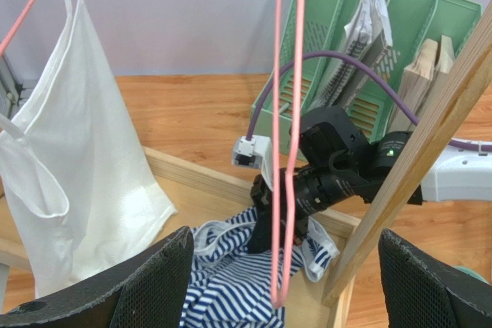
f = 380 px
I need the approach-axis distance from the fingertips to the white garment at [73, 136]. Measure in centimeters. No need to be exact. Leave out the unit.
23

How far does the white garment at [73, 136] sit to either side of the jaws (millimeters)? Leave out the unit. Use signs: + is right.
-236

